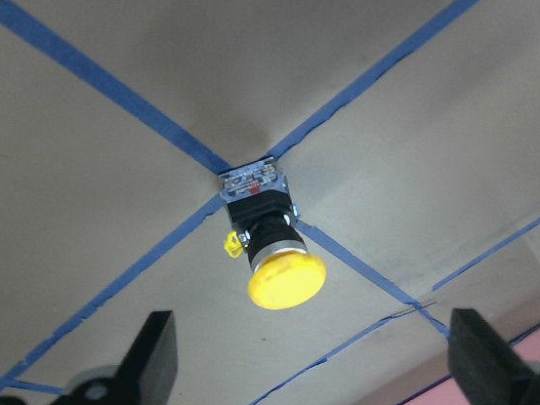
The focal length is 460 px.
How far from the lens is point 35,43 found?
182 mm

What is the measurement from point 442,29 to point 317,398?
437 millimetres

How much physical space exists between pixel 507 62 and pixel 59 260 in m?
0.279

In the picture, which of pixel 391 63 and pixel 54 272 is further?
pixel 54 272

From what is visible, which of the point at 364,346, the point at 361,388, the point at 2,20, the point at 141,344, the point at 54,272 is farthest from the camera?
the point at 361,388

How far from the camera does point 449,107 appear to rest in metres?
0.264

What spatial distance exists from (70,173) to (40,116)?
0.034 m

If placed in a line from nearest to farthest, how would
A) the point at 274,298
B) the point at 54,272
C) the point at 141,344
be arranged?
1. the point at 141,344
2. the point at 274,298
3. the point at 54,272

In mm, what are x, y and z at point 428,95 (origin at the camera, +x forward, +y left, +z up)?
(253, -88, 60)

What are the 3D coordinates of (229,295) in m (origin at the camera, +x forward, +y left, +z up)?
(0.338, 0.030, -0.069)

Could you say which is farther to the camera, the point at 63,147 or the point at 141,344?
the point at 63,147

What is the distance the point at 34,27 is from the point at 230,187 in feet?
0.376

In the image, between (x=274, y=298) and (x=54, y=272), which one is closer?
(x=274, y=298)

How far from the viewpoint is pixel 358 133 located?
26.0 cm

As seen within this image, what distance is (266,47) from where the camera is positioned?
0.685 ft

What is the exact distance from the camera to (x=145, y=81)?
0.674 feet

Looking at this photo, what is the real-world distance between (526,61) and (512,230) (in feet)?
0.570

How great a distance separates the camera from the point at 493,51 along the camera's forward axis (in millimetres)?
243

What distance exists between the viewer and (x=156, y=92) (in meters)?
0.211

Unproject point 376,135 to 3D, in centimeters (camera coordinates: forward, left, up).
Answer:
(26.4, -6.2, 3.9)

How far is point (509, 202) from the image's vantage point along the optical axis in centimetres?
35.0

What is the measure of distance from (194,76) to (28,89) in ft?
0.229

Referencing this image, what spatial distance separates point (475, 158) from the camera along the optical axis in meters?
0.302
